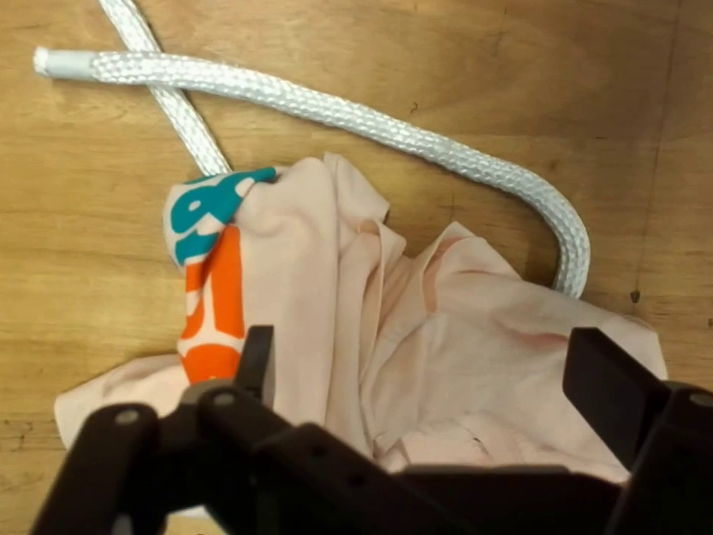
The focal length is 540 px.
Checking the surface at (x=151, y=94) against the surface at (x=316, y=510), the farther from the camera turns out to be the surface at (x=151, y=94).
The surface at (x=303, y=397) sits 21.1cm from the camera.
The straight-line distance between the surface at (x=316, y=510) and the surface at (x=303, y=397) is 13.1cm.
